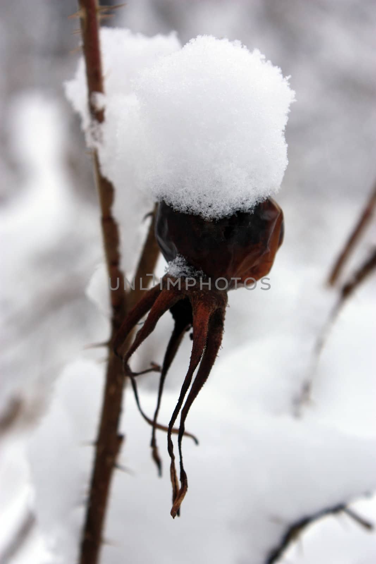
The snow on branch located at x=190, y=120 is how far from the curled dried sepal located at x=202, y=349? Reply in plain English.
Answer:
Around 31mm.
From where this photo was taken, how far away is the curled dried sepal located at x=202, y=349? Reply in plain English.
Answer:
66mm.
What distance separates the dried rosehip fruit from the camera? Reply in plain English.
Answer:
The depth is 71mm.
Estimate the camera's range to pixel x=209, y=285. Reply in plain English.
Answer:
It's 72mm away.
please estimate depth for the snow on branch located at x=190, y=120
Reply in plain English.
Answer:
That's 67mm.
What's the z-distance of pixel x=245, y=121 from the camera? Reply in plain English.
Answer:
65mm or so.
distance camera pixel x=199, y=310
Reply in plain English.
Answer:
I'd say 70mm.
